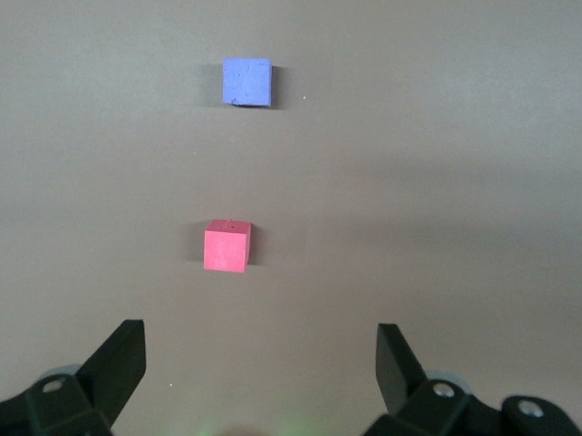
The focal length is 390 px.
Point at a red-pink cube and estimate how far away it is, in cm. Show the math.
Location: (227, 247)
Edges: (224, 270), (229, 220)
Size in the image = √((229 - 224)² + (270 - 220)²) = 50 px
Physical size ≈ 7.6 cm
Depth = focal length × physical size / size in the image = 390 × 7.6 / 50 = 59.3 cm
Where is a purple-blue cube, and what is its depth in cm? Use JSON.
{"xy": [248, 83], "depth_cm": 51.8}
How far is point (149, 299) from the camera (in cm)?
64.4
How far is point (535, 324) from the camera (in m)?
0.64
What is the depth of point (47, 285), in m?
0.64
